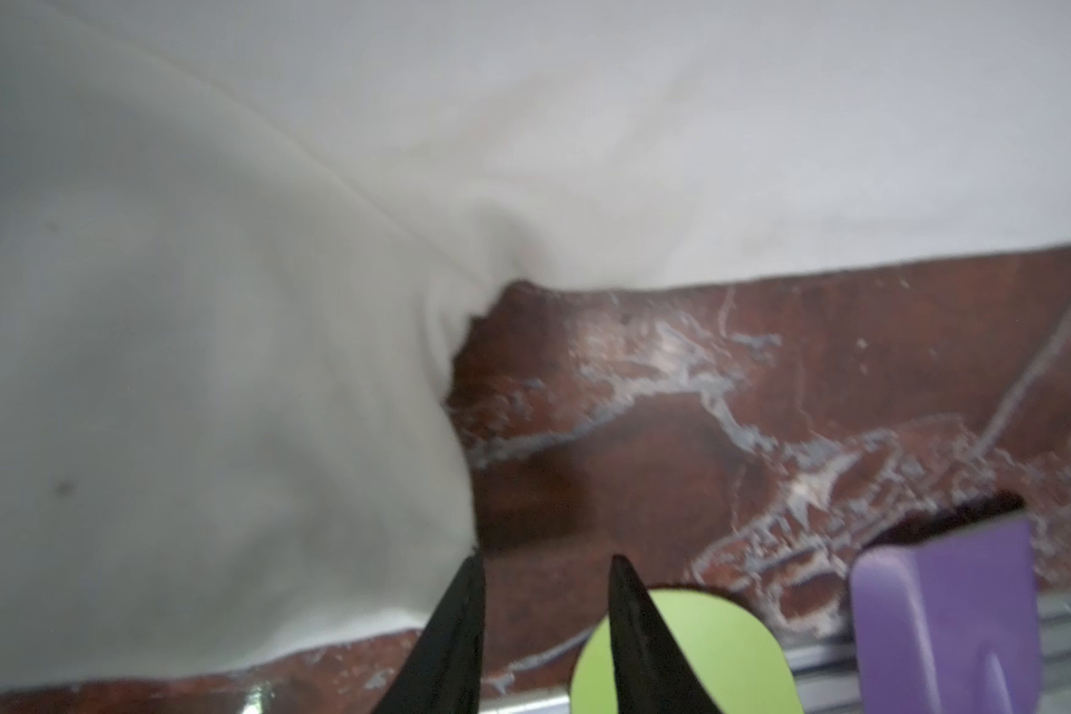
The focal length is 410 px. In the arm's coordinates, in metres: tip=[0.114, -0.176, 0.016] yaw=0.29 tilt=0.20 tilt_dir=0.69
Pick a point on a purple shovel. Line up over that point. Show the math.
Purple shovel: pixel (951, 615)
Spot straight below the gripper: (532, 538)
Error right in the image ~ 0.129 m
Error up in the image ~ -0.039 m
Image right, in the arm's axes = (cos(yaw), sin(yaw)) = (cos(0.29), sin(0.29)) = (0.958, 0.286)
Image up, in the arm's axes = (-sin(yaw), cos(yaw)) = (-0.286, 0.958)
Move = error right * image right + error up * image up = 0.129 * (0.958, 0.286) + (-0.039) * (-0.286, 0.958) = (0.135, 0.000) m
New position = tip + move = (0.114, -0.176) + (0.135, 0.000) = (0.249, -0.176) m
Length of the move = sqrt(0.135**2 + 0.000**2) = 0.135 m
Already lined up (within 0.02 m)? 0.135 >= 0.02, so no
